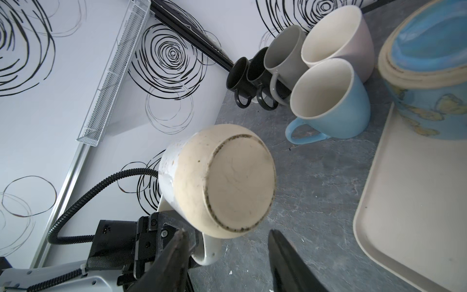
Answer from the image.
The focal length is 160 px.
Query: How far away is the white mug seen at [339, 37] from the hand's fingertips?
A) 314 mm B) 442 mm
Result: A
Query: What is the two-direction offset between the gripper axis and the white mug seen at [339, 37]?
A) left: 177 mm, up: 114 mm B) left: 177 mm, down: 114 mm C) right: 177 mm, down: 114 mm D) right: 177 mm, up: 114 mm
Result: D
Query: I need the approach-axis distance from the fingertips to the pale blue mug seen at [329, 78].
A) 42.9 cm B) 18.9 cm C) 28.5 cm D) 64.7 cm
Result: B
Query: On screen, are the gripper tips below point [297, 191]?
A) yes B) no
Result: A
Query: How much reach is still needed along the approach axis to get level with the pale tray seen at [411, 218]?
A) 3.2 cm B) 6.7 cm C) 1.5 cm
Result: B
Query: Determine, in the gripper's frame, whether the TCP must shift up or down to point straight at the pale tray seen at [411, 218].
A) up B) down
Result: B
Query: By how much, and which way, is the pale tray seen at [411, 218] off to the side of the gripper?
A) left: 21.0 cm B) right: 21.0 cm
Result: B
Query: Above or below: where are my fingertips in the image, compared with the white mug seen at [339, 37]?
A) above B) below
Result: B
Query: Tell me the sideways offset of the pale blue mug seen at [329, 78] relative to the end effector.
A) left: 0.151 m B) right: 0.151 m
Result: B
